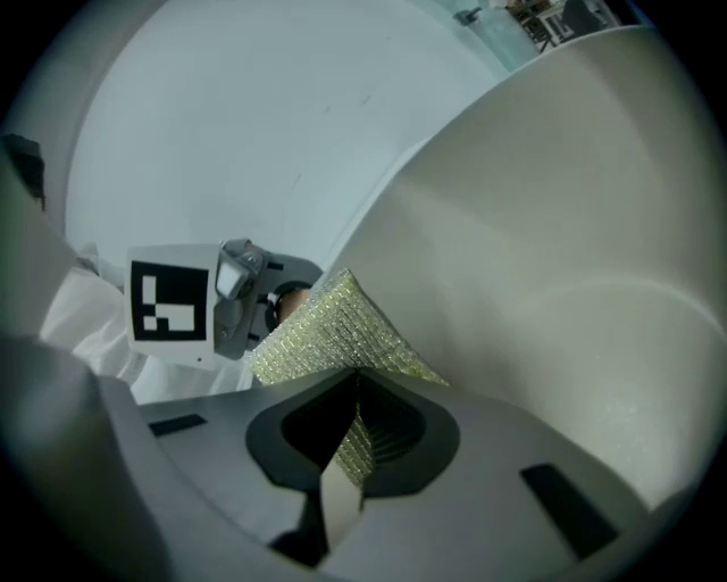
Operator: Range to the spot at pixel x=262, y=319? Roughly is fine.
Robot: It's roughly 16 centimeters from the lens.
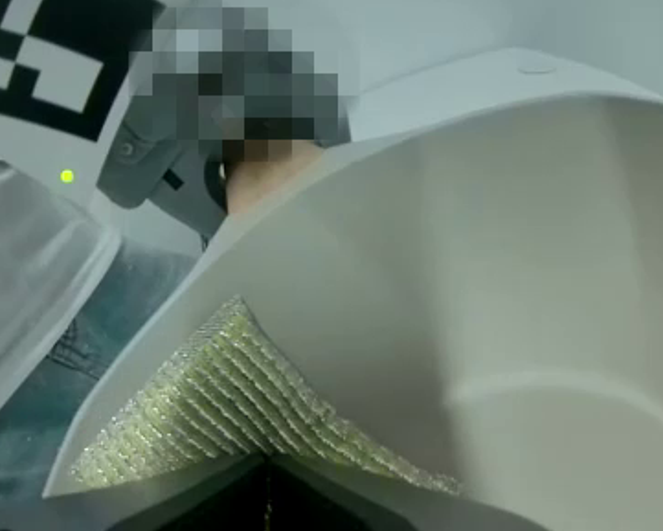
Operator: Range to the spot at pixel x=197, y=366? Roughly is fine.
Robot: It's roughly 10 centimeters from the lens.
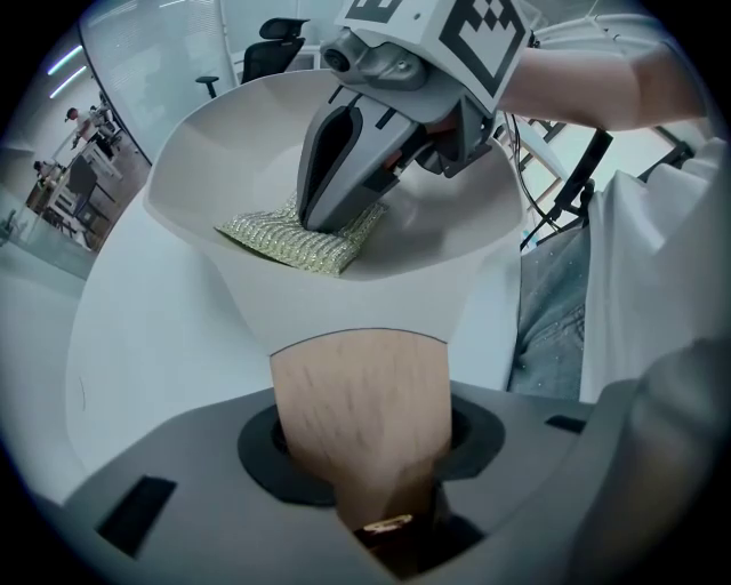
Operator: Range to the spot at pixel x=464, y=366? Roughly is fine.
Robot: It's roughly 16 centimeters from the lens.
